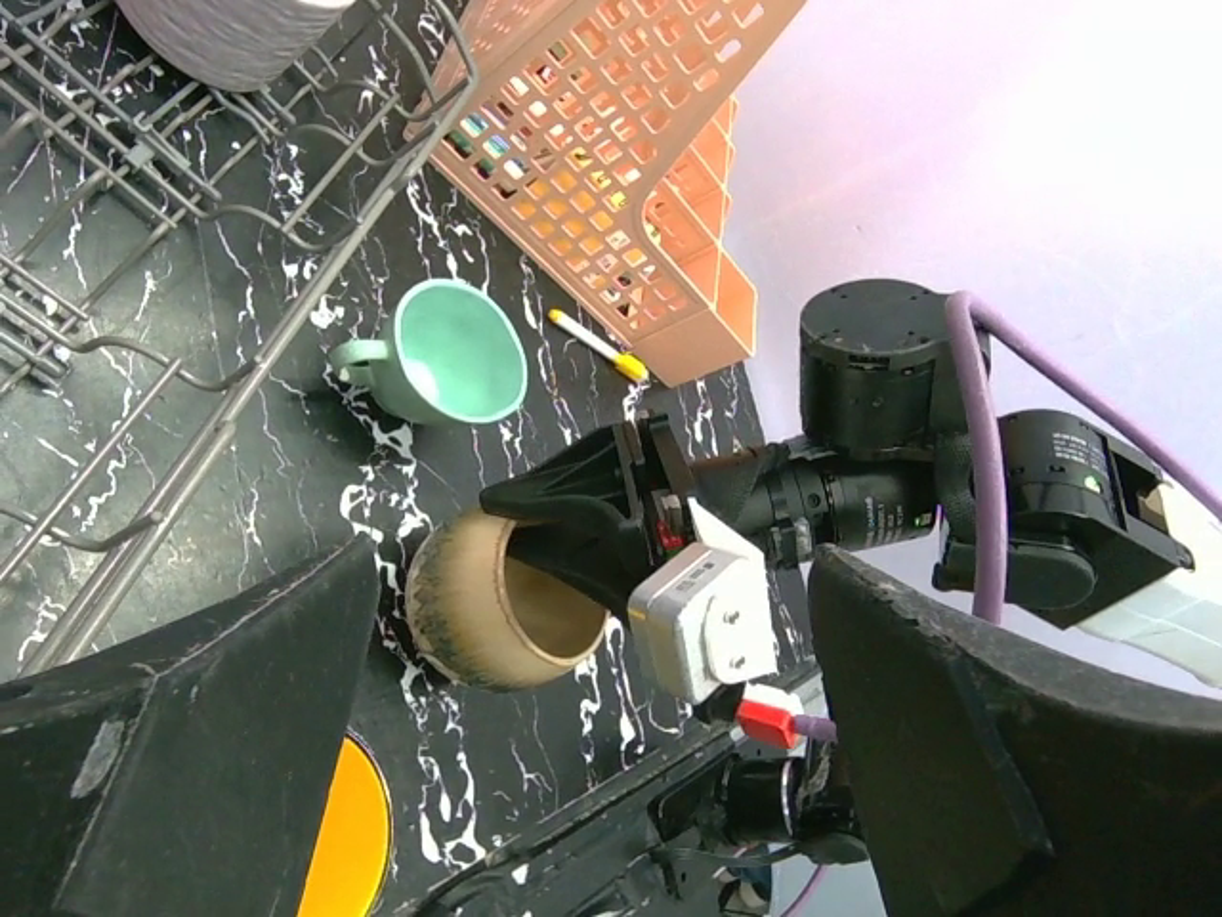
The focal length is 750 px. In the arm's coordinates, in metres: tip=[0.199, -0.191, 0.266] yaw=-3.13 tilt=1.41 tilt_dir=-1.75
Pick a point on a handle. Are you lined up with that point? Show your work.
Handle: at (350, 358)
Spot straight below the gripper: (105, 685)
Error right in the image ≈ 0.052 m
Error up in the image ≈ 0.162 m
Image right, in the arm's axes = (cos(yaw), sin(yaw)) = (cos(-3.13), sin(-3.13)) = (-1.000, -0.012)
Image up, in the arm's axes = (-sin(yaw), cos(yaw)) = (0.012, -1.000)
Move = error right × image right + error up × image up = 0.052 × (-1.000, -0.012) + 0.162 × (0.012, -1.000) = (-0.050, -0.163) m
New position = tip + move = (0.199, -0.191) + (-0.050, -0.163) = (0.149, -0.354) m
Length of the move = √((-0.050)² + (-0.163)²) = 0.170 m
Lined up (within 0.02 m)? 0.170 ≥ 0.02, so no
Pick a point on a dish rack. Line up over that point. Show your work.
Dish rack: at (138, 157)
Spot straight below the gripper: (105, 685)
Error right in the image ≈ -0.055 m (measured parallel to the ground, though from here the point appears right of the landing spot)
Error up in the image ≈ 0.238 m
Image right, in the arm's axes = (cos(yaw), sin(yaw)) = (cos(-3.13), sin(-3.13)) = (-1.000, -0.012)
Image up, in the arm's axes = (-sin(yaw), cos(yaw)) = (0.012, -1.000)
Move = error right × image right + error up × image up = -0.055 × (-1.000, -0.012) + 0.238 × (0.012, -1.000) = (0.058, -0.237) m
New position = tip + move = (0.199, -0.191) + (0.058, -0.237) = (0.257, -0.428) m
Length of the move = √(0.058² + (-0.237)²) = 0.244 m
Lined up before moving (within 0.02 m)? 0.244 ≥ 0.02, so no
